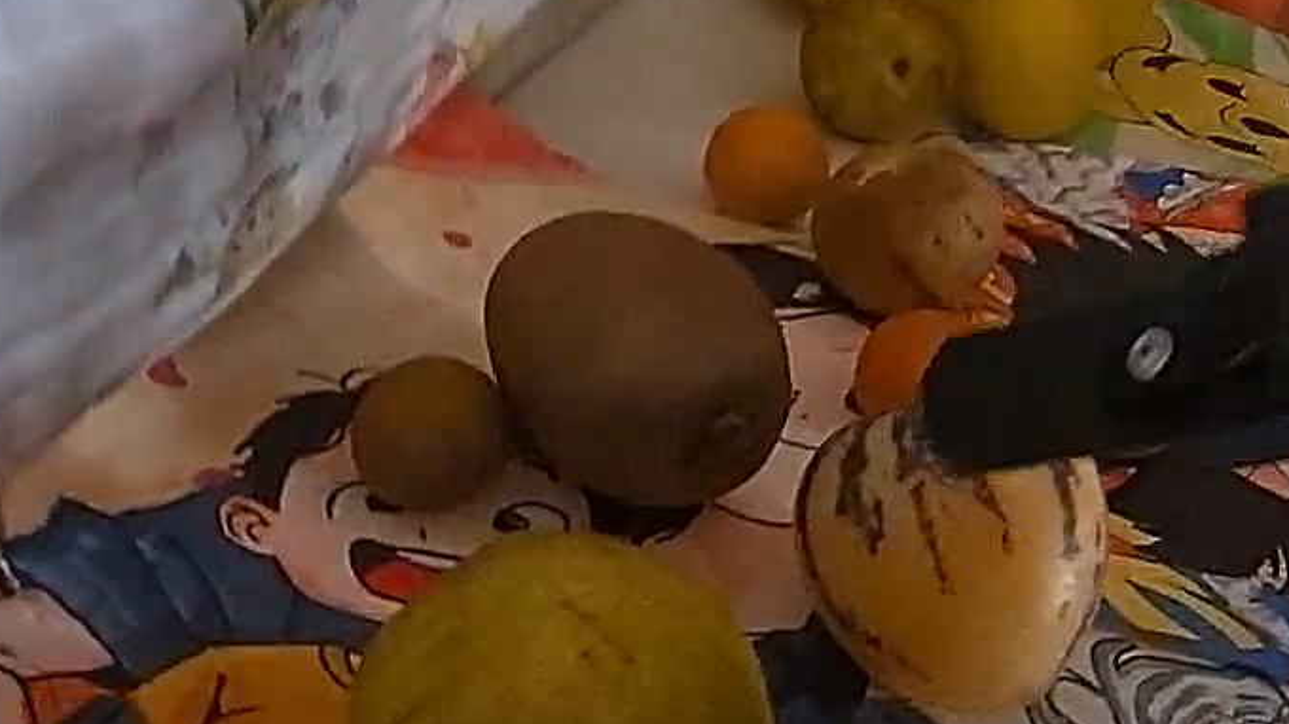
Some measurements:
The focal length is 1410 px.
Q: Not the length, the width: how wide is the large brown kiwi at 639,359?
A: About 4.9 centimetres.
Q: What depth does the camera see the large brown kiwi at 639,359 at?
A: About 23.7 centimetres.
